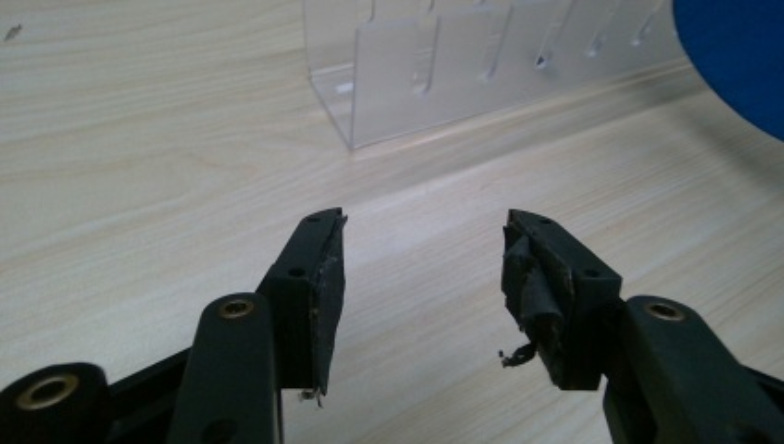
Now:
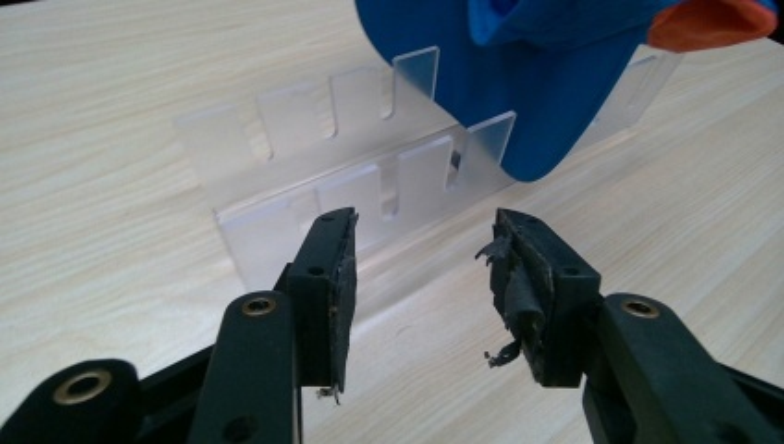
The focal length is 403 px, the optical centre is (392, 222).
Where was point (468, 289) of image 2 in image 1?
[548, 162]
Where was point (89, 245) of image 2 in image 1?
[192, 84]
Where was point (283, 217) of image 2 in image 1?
[408, 36]
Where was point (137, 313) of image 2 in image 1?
[240, 142]
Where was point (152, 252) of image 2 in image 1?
[250, 97]
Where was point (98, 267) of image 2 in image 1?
[201, 102]
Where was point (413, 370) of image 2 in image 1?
[497, 218]
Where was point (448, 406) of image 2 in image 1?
hidden
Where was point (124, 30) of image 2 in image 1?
out of view
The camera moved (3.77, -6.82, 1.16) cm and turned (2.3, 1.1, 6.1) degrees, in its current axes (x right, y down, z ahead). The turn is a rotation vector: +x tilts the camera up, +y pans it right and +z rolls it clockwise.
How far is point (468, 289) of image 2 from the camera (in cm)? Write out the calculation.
In image 1: (548, 162)
Lens distortion: small
Without the rotation = (548, 162) rotated by (-2.3, -1.1, -6.1) degrees = (532, 163)
Shift in y = 163 - 289 = -126 px
Pixels from centre = 163 - 222 = -59 px
Depth = (focal length × move down - pixels from centre × move ahead) / shift = (403 × (-6.82) - (-59) × 1.16) / (-126) = (-2748.46 - (-68.44)) / (-126) = -2680.02 / (-126) = 21.3 cm
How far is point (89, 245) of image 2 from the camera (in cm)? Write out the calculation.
In image 1: (192, 84)
Lens distortion: small
Without the rotation = (192, 84) rotated by (-2.3, -1.1, -6.1) degrees = (172, 123)
Shift in y = 123 - 245 = -122 px
Pixels from centre = 123 - 222 = -99 px
Depth = (focal length × move down - pixels from centre × move ahead) / shift = (403 × (-6.82) - (-99) × 1.16) / (-122) = (-2748.46 - (-114.84)) / (-122) = -2633.62 / (-122) = 21.6 cm
